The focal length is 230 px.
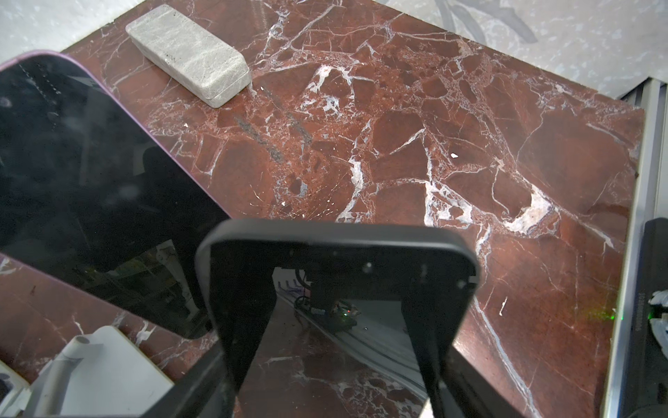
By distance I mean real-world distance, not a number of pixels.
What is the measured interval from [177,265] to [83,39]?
42.7cm

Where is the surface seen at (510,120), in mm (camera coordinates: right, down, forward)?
(220, -101, 289)

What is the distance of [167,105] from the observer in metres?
0.293

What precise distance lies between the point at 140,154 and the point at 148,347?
0.165 m

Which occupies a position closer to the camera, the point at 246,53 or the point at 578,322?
the point at 578,322

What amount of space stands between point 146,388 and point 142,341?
35mm

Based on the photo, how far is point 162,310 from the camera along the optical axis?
0.137 metres

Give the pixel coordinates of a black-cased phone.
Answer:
(340, 268)

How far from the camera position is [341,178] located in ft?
0.840

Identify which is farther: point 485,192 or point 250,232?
point 485,192

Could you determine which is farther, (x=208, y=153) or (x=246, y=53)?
(x=246, y=53)

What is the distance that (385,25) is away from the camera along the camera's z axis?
360 mm

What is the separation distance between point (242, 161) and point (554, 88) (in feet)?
1.354

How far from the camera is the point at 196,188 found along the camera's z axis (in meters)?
0.132

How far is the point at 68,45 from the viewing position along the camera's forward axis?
0.358 meters

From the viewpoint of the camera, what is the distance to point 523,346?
0.196 metres

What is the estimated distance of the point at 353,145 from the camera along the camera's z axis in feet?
0.896

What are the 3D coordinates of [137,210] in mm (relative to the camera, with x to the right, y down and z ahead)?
(-98, 1, 117)
